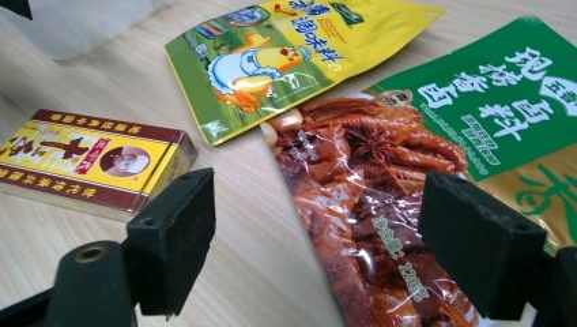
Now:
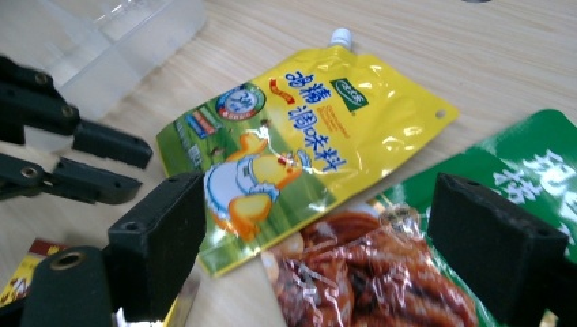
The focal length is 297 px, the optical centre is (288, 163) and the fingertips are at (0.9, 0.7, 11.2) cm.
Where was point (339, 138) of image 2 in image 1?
[337, 42]
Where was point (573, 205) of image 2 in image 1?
[552, 86]
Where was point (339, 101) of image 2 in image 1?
[338, 16]
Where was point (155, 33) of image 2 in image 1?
out of view
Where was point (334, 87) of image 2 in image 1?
[333, 7]
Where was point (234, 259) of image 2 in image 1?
[234, 129]
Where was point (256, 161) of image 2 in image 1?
[260, 52]
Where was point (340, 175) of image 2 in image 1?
[338, 64]
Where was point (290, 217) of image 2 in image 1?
[290, 95]
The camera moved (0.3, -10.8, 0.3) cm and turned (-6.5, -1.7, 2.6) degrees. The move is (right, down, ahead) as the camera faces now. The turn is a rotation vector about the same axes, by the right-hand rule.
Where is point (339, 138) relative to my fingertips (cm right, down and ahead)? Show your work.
Match in image 1: (337, 42)
Lens distortion: small
With the camera's turn undone = (337, 42) rotated by (6.5, 1.7, -2.6) degrees = (342, -3)
Shift in y = -3 − 138 = -141 px
Pixels from centre = -3 − 163 = -166 px
Depth = (focal length × move down − pixels from centre × move ahead) / shift = (297 × (-10.8) − (-166) × 0.3) / (-141) = (-3207.6 − (-49.8)) / (-141) = -3157.8 / (-141) = 22.4 cm
Right of the camera = (x − centre x) × depth / focal length = (339 − 288) × 22.4 / 297 = 3.8 cm
Down from the camera = (y − centre y) × depth / focal length = (138 − 163) × 22.4 / 297 = -1.9 cm
From the fingertips = (right, down, depth) − fingertips = (3.8, -1.9, 22.4) − (0.9, 0.7, 11.2) = (2.9, -2.6, 11.2) cm
Is that point where the fingertips would close? no
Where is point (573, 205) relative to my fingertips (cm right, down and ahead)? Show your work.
Match in image 1: (552, 86)
Lens distortion: small
With the camera's turn undone = (552, 86) rotated by (6.5, 1.7, -2.6) degrees = (575, 33)
Shift in y = 33 − 205 = -172 px
Pixels from centre = 33 − 163 = -130 px
Depth = (focal length × move down − pixels from centre × move ahead) / shift = (297 × (-10.8) − (-130) × 0.3) / (-172) = (-3207.6 − (-39)) / (-172) = -3168.6 / (-172) = 18.4 cm
Right of the camera = (x − centre x) × depth / focal length = (573 − 288) × 18.4 / 297 = 17.7 cm
Down from the camera = (y − centre y) × depth / focal length = (205 − 163) × 18.4 / 297 = 2.6 cm
From the fingertips = (right, down, depth) − fingertips = (17.7, 2.6, 18.4) − (0.9, 0.7, 11.2) = (16.8, 1.9, 7.2) cm
Is that point where the fingertips would close? no
